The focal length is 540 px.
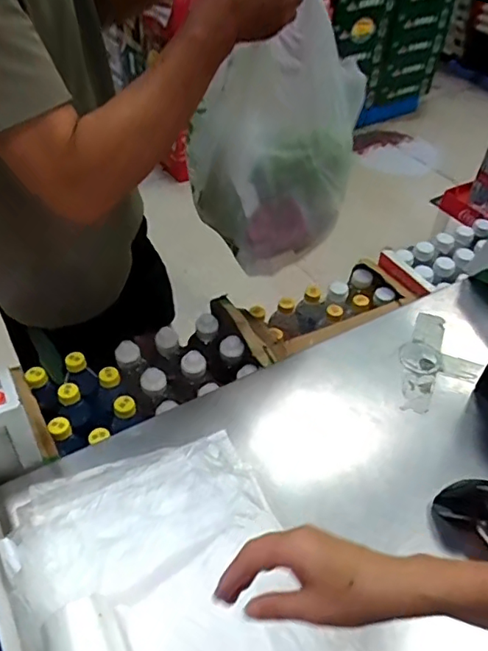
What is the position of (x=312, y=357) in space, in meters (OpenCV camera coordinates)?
(0.106, 0.049, 0.848)

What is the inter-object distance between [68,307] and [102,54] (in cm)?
40.0

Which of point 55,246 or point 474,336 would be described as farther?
point 474,336

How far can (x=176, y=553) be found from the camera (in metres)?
0.605

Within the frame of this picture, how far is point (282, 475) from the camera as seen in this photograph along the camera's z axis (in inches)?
27.70

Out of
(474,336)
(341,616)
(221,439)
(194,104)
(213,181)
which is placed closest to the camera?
(341,616)

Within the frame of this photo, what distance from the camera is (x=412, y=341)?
0.897 meters

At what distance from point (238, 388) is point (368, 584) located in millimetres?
442

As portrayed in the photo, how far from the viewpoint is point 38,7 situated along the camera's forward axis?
1.947ft

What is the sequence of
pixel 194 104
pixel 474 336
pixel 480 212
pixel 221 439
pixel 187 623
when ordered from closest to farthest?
pixel 187 623
pixel 194 104
pixel 221 439
pixel 474 336
pixel 480 212

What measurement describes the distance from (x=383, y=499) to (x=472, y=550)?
11.5 centimetres

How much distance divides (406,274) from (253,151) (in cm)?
52.7

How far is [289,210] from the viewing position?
2.517 ft

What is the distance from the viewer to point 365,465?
726 mm

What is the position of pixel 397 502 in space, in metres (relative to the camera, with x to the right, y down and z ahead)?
(0.195, 0.225, 0.694)

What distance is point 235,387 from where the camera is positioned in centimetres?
79.7

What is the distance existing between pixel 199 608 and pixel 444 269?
2.863 feet

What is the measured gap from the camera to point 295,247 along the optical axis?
854mm

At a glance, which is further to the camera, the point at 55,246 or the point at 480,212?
the point at 480,212

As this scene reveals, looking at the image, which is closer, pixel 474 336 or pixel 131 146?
pixel 131 146

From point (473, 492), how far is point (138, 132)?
542 mm

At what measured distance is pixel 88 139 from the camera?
0.551m

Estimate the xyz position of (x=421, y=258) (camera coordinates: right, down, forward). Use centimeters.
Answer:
(38.7, -14.6, 119.1)
